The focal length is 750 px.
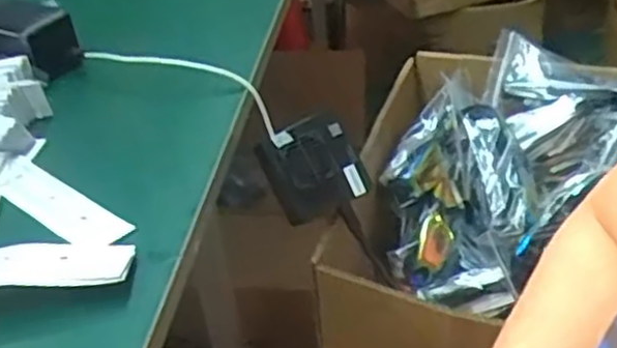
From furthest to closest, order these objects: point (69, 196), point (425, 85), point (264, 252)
point (264, 252)
point (425, 85)
point (69, 196)

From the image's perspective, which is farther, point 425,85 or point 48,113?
point 425,85

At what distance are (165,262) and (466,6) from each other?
5.985 feet

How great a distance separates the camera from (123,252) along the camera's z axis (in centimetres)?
45.4

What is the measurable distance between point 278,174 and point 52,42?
0.230m

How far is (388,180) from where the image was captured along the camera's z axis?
0.769 m

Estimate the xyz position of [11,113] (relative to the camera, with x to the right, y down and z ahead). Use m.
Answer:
(-0.226, -0.046, 0.571)

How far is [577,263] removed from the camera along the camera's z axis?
398 millimetres

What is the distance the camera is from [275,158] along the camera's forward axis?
608 millimetres

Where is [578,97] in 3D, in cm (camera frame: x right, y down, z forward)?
(28.2, -8.0, 78.2)

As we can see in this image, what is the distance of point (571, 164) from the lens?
782 millimetres

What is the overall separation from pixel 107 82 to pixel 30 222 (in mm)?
181

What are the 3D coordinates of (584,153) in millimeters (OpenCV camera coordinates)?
(288, -21, 782)

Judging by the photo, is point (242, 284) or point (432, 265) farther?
point (242, 284)

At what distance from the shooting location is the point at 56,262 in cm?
44.7

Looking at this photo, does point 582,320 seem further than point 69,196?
No

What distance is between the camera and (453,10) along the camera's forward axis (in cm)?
211.2

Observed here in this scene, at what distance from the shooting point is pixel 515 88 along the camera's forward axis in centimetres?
84.2

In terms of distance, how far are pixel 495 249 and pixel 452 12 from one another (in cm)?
152.2

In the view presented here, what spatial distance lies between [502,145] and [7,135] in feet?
1.479

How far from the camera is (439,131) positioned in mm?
820

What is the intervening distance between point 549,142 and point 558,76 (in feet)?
0.322

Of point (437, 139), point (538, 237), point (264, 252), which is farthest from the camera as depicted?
point (264, 252)
